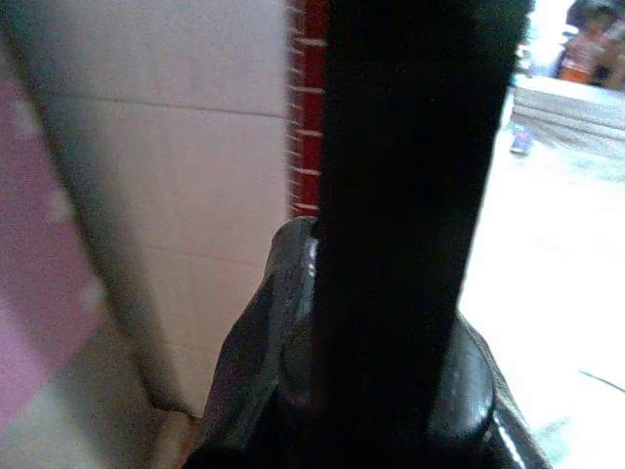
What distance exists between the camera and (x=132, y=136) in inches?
21.47

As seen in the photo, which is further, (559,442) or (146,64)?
(559,442)

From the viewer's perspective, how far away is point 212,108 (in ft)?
1.621

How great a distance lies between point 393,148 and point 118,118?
1.876ft

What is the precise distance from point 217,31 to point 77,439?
1.893 feet

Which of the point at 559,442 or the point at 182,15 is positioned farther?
the point at 559,442

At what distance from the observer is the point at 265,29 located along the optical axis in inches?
16.81

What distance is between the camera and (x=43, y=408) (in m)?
0.489

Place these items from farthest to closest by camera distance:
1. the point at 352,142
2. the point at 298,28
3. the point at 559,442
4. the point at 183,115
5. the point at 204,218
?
the point at 559,442
the point at 204,218
the point at 183,115
the point at 298,28
the point at 352,142

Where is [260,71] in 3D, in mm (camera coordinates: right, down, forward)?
(-61, -183, 453)

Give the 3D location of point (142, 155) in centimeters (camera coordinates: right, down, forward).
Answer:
(-24.2, -10.9, 56.0)

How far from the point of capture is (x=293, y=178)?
20.51 inches

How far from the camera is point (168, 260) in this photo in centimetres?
67.1

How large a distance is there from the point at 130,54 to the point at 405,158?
1.731ft

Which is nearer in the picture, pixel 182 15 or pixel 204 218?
pixel 182 15

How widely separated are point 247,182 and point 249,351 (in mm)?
496

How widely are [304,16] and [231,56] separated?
0.096 meters

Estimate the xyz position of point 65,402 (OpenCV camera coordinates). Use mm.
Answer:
(-328, 223, 526)

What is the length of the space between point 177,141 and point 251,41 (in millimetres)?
173

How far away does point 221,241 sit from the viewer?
616mm

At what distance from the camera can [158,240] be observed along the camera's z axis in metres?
0.649

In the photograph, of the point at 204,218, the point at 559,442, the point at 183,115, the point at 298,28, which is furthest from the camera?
the point at 559,442

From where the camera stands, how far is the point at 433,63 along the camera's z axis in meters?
0.050
